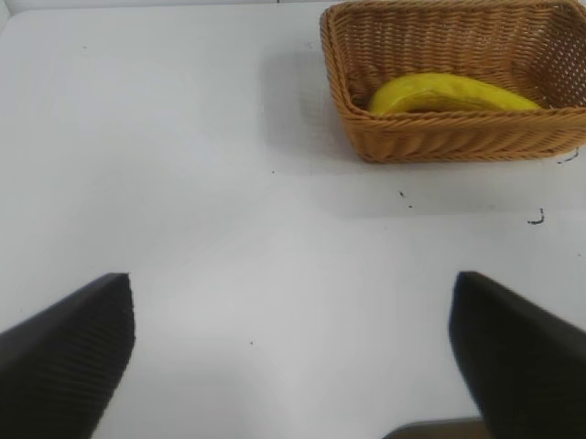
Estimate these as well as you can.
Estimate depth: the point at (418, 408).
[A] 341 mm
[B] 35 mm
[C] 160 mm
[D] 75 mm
A

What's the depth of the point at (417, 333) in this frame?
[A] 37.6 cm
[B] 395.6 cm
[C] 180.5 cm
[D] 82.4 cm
A

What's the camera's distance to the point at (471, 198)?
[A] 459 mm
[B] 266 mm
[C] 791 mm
A

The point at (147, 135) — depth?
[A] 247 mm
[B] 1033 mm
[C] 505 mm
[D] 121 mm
C

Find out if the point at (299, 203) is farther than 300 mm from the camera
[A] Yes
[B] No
A

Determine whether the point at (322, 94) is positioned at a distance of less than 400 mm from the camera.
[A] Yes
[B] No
B

